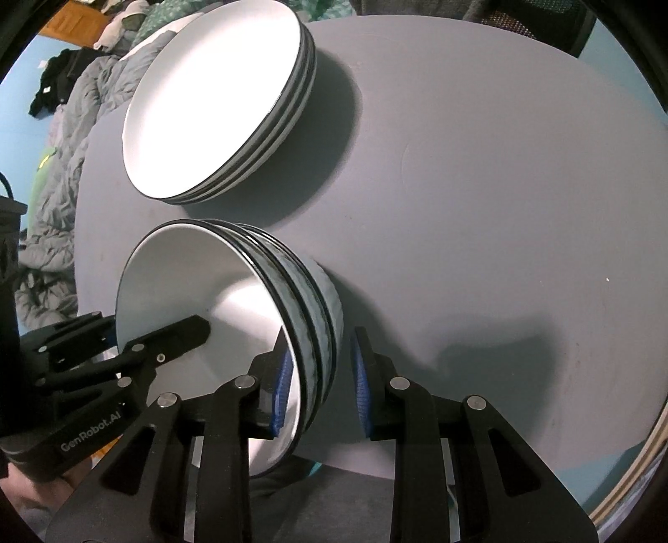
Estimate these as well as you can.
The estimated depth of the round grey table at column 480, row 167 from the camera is 0.129 m.
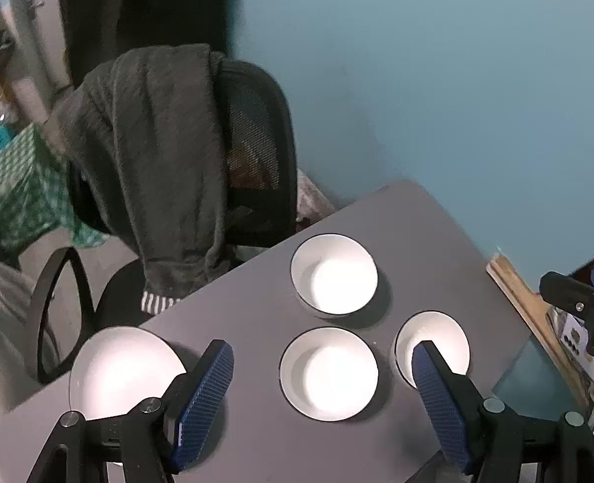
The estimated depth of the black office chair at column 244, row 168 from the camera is 0.474 m.
